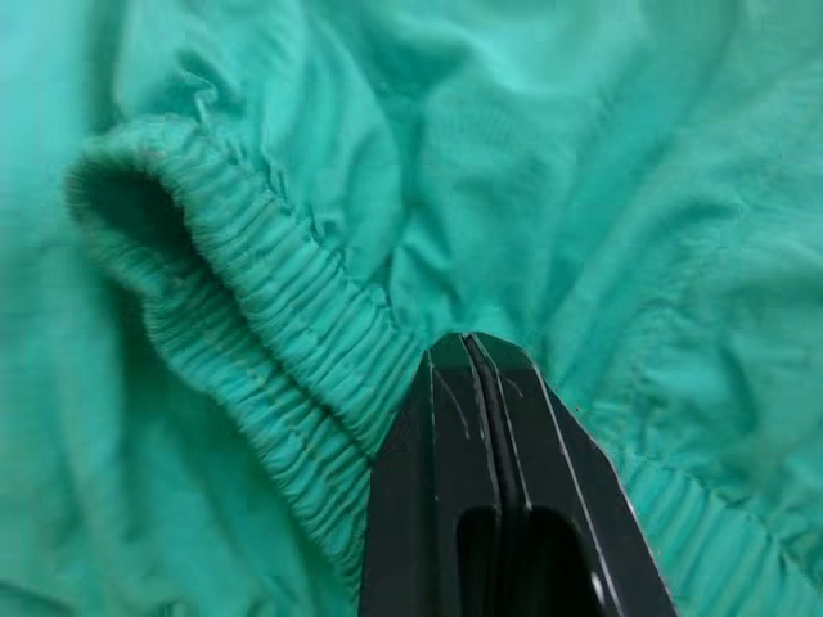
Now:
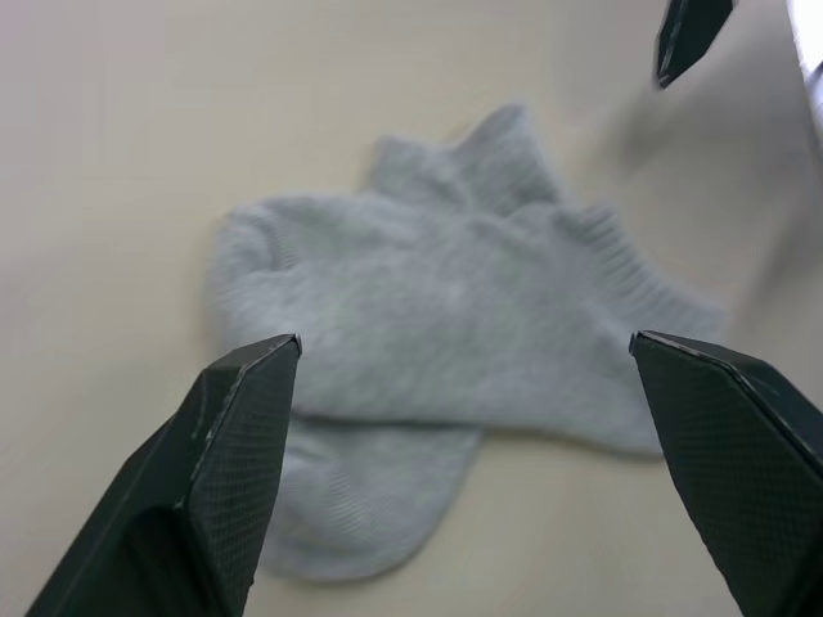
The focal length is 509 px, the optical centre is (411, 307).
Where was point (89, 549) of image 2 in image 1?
on the gripper
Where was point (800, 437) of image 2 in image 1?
on the gripper
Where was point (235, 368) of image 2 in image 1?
on the gripper
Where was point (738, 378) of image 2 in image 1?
on the gripper
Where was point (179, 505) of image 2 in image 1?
on the gripper
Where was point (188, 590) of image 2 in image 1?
on the gripper
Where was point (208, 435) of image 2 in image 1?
on the gripper
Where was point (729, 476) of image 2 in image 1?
on the gripper
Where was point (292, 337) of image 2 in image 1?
on the gripper
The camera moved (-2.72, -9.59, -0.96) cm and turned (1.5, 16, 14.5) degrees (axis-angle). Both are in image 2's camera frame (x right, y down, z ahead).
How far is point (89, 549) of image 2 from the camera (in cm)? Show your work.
In image 1: it moves with the camera, so can't triangulate
Depth by eye: about 5.3 cm
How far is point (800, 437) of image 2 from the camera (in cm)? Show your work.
In image 1: it moves with the camera, so can't triangulate
Depth by eye: about 6.0 cm
